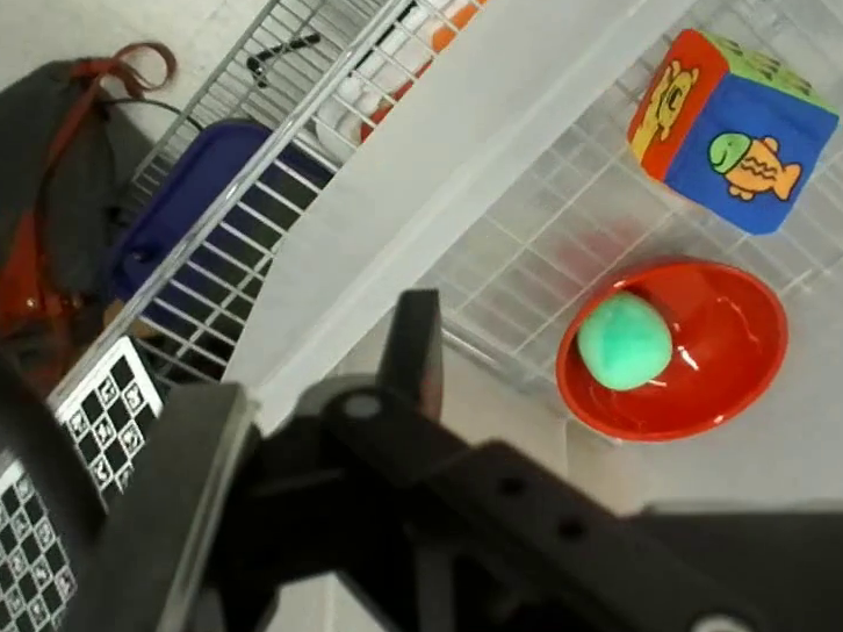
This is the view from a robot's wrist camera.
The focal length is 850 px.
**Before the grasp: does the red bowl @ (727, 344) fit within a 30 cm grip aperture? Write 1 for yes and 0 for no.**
1

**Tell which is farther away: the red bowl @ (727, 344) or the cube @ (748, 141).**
The red bowl

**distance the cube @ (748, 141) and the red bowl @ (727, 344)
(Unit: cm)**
22.3 cm

